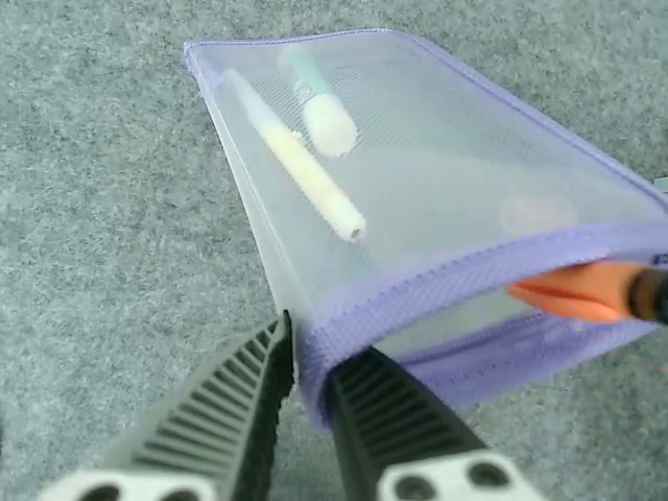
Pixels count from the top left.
Is the point at (118,169) less than 100 millimetres out from the lens?
nope
The point at (427,473) vs the point at (236,220): is the first one nearer the camera?
yep
The point at (606,72) and the point at (185,350): which one is nearer to the camera?
the point at (185,350)
